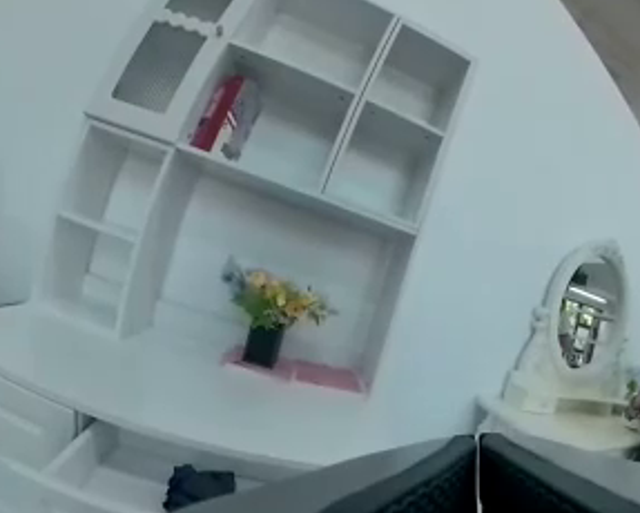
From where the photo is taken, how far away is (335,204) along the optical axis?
0.949m

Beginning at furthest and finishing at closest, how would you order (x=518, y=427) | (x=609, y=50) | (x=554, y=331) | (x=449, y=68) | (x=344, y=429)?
(x=609, y=50) → (x=554, y=331) → (x=449, y=68) → (x=518, y=427) → (x=344, y=429)

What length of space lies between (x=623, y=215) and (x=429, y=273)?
1.201 metres

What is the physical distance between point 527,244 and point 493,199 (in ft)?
0.831

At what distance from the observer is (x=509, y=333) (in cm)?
121.8

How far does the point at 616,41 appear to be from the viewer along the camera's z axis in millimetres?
2996

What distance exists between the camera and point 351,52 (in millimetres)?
1186

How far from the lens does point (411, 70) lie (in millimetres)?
1155

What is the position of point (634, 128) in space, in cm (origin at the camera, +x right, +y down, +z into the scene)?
(170.5, -81.5, 129.5)

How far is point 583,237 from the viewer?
125.0cm

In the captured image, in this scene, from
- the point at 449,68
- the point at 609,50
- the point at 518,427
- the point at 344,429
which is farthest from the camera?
the point at 609,50

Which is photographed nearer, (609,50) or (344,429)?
(344,429)

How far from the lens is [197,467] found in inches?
22.63

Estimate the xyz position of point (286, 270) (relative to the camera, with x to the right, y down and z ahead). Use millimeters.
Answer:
(-110, 47, 1169)

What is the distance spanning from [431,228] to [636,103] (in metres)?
5.061

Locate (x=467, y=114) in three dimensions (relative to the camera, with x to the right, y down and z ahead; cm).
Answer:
(54.7, -58.6, 121.2)

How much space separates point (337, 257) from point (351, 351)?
32.8 cm

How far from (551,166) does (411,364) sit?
108.5cm

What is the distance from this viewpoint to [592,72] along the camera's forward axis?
1.275m

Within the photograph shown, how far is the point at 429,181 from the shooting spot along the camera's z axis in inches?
37.59

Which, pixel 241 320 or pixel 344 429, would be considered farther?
pixel 241 320

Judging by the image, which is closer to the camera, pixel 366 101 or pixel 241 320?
pixel 366 101

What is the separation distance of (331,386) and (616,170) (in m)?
1.751
